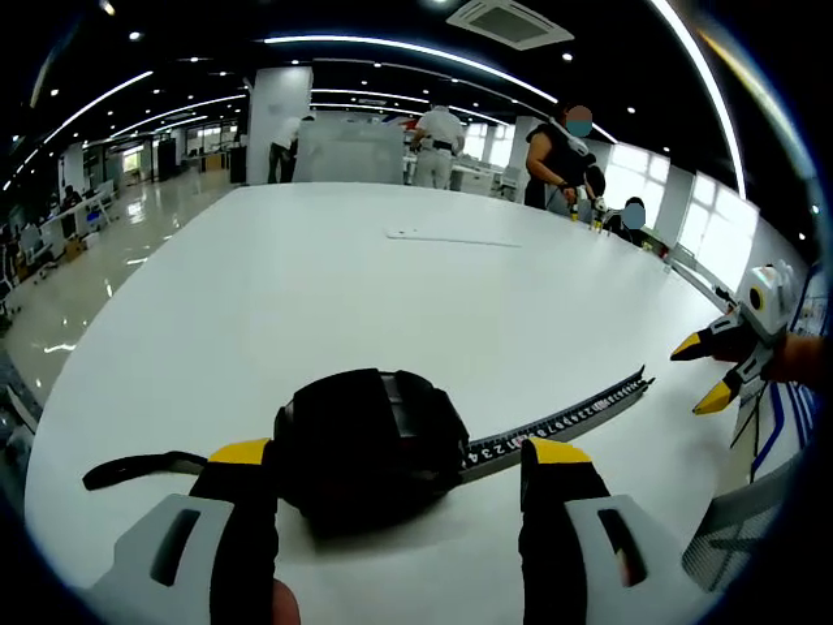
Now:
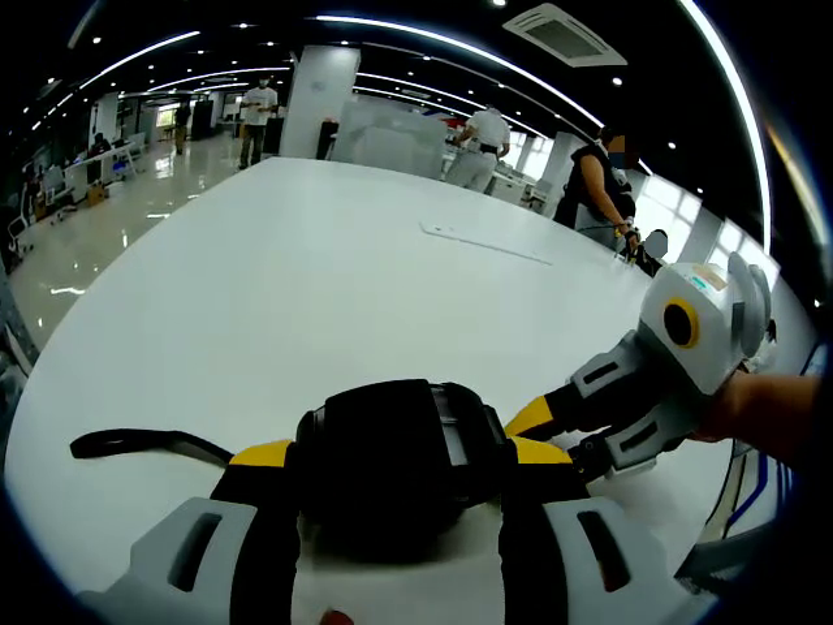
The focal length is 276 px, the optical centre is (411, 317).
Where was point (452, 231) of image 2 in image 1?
[417, 231]
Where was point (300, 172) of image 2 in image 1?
[266, 197]
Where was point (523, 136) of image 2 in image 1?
[485, 126]
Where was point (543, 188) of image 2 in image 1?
[511, 174]
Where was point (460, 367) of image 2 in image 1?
[431, 359]
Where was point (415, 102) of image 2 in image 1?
[373, 110]
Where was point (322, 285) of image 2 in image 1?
[294, 303]
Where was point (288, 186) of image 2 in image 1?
[255, 214]
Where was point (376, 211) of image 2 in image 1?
[342, 225]
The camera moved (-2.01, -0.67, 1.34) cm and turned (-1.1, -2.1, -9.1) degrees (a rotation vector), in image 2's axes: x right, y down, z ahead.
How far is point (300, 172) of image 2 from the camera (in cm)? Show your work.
Match in image 1: (266, 197)
Lens distortion: too large to triangulate
Depth by eye ≈ 64.0 cm
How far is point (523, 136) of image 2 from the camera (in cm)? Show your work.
Match in image 1: (485, 126)
Lens distortion: too large to triangulate
Depth by eye ≈ 525.7 cm
